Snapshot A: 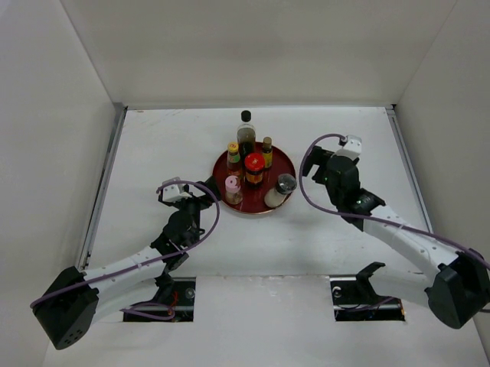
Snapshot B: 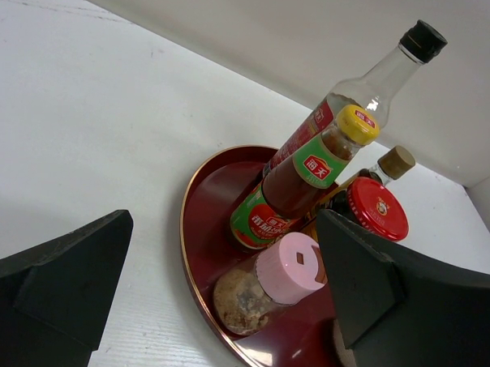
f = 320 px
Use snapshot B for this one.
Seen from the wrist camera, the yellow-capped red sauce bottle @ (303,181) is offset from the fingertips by 6.4 cm right.
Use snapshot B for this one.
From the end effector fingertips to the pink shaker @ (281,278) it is 10.6 cm.
